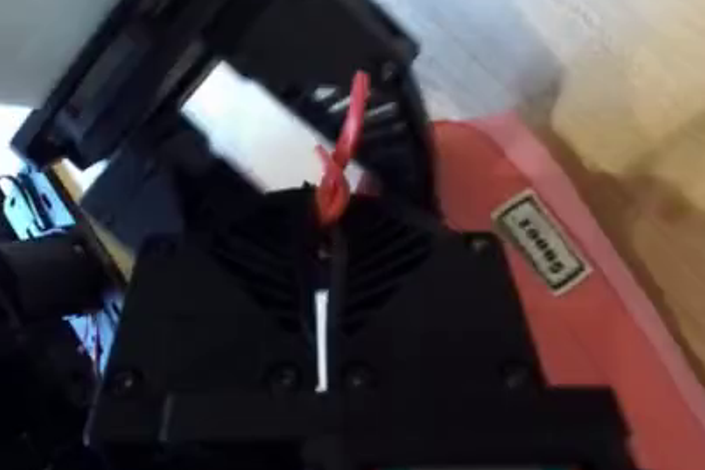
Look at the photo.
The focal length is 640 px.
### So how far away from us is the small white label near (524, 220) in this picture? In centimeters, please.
The small white label near (524, 220) sits 23.1 centimeters from the camera.

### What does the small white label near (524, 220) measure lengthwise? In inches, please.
In real life, the small white label near (524, 220) is about 1.5 inches long.

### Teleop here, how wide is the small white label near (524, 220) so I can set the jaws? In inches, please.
Measured across, the small white label near (524, 220) comes to 0.6 inches.

